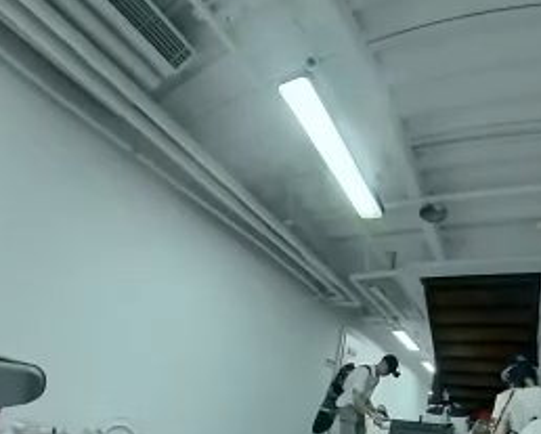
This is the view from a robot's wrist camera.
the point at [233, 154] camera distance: 2.78 metres.
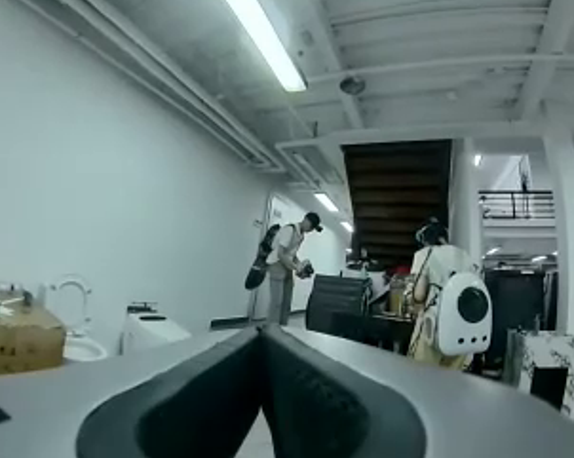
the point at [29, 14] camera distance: 1.20 metres.
